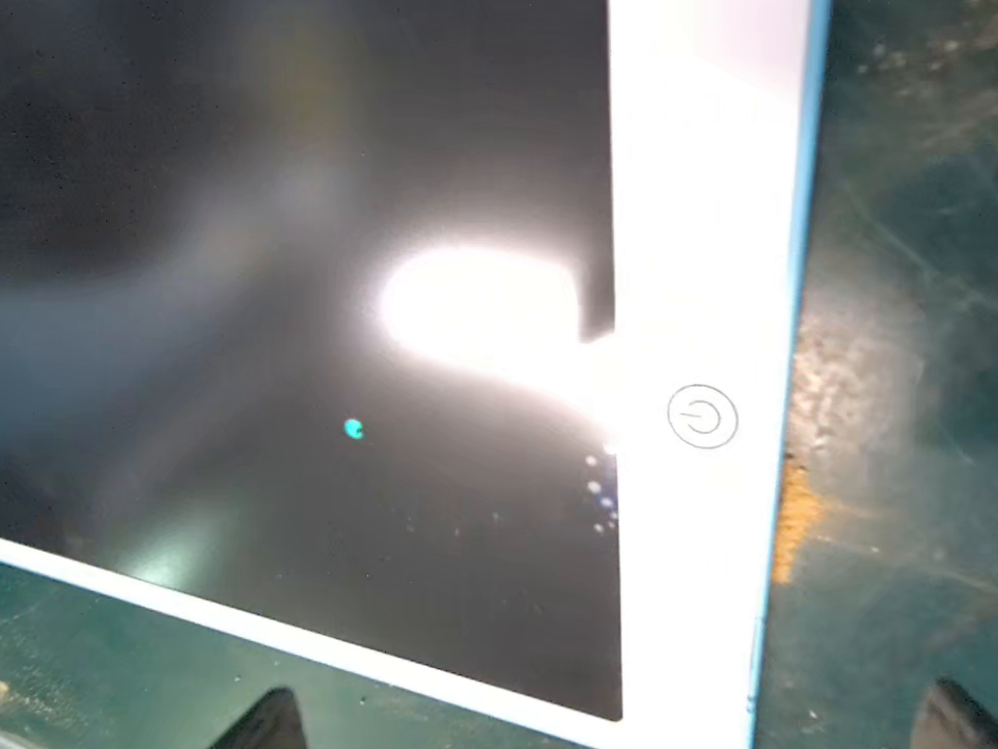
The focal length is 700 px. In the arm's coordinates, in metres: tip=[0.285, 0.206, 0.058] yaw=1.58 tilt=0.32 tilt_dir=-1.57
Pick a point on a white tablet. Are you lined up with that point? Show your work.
White tablet: at (244, 122)
Spot straight below the gripper: (675, 513)
Offset right in the image ≈ -0.084 m
Offset up in the image ≈ 0.065 m
Image right, in the arm's axes = (cos(yaw), sin(yaw)) = (cos(1.58), sin(1.58)) = (-0.009, 1.000)
Image up, in the arm's axes = (-sin(yaw), cos(yaw)) = (-1.000, -0.009)
Move = offset right × image right + offset up × image up = -0.084 × (-0.009, 1.000) + 0.065 × (-1.000, -0.009) = (-0.064, -0.085) m
Goal = tip + move = (0.285, 0.206) + (-0.064, -0.085) = (0.221, 0.121) m
Distance to move = √((-0.064)² + (-0.085)²) = 0.106 m
Lined up (within 0.02 m)? 0.106 ≥ 0.02, so no
